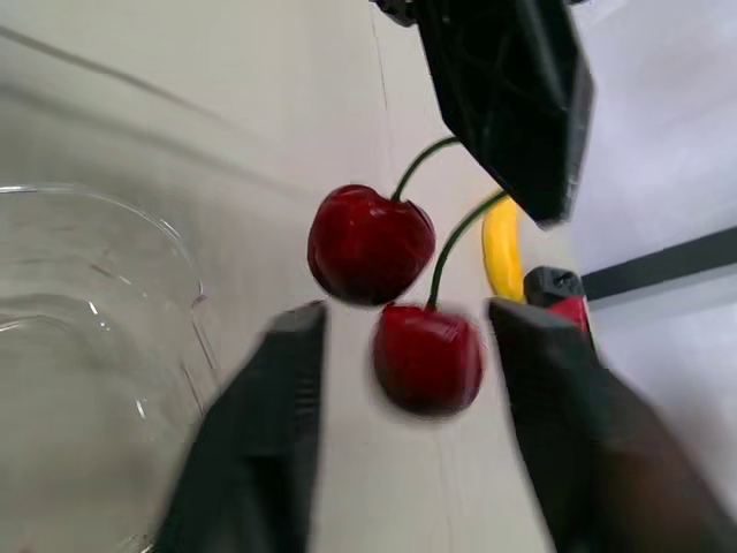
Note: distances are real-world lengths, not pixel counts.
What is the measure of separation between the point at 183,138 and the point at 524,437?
251 millimetres

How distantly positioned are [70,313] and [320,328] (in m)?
0.153

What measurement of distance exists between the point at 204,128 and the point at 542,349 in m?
0.259

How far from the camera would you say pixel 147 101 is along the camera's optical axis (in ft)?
0.829

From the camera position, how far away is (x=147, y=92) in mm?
255

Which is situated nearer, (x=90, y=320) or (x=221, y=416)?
(x=221, y=416)

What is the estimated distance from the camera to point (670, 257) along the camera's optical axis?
26.69 inches

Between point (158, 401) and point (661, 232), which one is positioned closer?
point (158, 401)

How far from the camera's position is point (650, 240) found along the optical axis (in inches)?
28.03

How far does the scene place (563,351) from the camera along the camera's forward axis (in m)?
0.072

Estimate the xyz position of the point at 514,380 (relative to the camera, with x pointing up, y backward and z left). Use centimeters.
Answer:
(-2.0, -8.8, -2.8)

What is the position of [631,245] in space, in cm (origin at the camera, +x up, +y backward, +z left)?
(5.6, -73.0, -42.7)

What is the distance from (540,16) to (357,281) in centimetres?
6.1

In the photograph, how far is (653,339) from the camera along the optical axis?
2.273 feet

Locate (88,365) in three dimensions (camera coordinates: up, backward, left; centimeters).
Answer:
(-3.6, -19.0, 12.0)

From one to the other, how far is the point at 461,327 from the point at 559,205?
0.029m

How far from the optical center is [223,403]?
0.217 ft

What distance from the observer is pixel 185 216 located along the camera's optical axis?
24.6 cm

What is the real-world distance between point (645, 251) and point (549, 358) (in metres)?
0.767

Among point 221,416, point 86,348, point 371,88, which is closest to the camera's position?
point 221,416

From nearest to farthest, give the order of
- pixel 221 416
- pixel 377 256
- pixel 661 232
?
pixel 221 416
pixel 377 256
pixel 661 232

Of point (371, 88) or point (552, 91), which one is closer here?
point (552, 91)

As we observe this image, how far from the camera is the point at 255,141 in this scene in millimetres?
298
